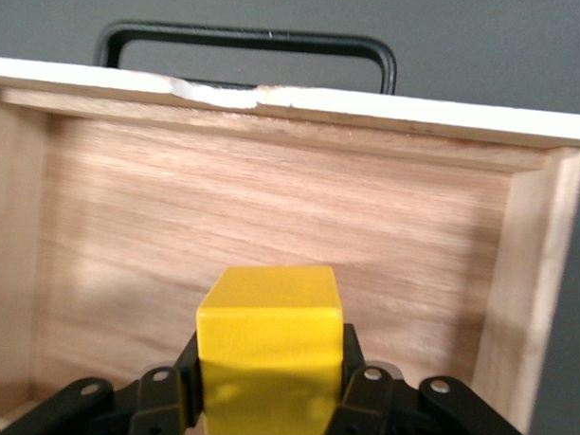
closer one (point (102, 5), point (317, 358))	point (317, 358)
which nearer the yellow block at (268, 345) vs point (58, 221)	the yellow block at (268, 345)
true distance point (290, 350) to point (35, 17)	41 centimeters
measured distance the yellow block at (268, 345) to the reddish wood floor at (271, 218)	12 centimeters
point (67, 197) vs point (35, 17) nearer	point (67, 197)
point (514, 266) rearward offset from point (290, 350)	7 centimeters
